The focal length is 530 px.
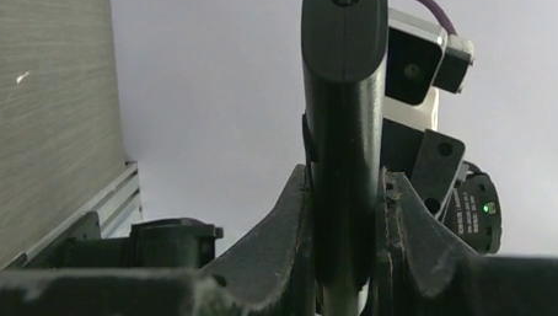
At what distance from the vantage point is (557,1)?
2.656ft

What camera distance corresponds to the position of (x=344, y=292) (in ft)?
0.44

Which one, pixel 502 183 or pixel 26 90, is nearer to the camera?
pixel 26 90

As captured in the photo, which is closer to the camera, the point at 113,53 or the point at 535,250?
the point at 113,53

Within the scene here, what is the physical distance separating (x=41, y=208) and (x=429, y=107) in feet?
1.33

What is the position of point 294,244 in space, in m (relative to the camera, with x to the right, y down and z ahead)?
(0.003, 0.014, 0.091)

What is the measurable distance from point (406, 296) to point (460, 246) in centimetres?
2.9

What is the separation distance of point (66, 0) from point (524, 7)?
26.43 inches

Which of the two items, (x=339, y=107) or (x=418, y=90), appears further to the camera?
(x=418, y=90)

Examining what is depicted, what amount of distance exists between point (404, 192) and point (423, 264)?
0.129 ft

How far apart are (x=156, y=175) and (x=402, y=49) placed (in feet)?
2.13

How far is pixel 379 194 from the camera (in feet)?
0.38

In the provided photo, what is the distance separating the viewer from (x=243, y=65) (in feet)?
2.73

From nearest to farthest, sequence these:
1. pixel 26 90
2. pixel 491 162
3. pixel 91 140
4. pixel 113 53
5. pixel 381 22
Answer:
pixel 381 22 < pixel 26 90 < pixel 91 140 < pixel 113 53 < pixel 491 162

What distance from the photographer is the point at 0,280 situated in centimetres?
3.8

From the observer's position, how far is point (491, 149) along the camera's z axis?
865 millimetres

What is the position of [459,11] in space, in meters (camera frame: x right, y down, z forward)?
(0.293, -0.237, 0.815)

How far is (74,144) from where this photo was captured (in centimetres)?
63.2

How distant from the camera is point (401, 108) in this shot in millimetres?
288

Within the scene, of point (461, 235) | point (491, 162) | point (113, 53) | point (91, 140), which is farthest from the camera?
point (491, 162)

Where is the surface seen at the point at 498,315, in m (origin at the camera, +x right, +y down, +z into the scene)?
(0.014, 0.010, 0.034)

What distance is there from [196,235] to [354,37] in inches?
18.98

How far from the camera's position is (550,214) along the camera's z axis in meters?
0.89
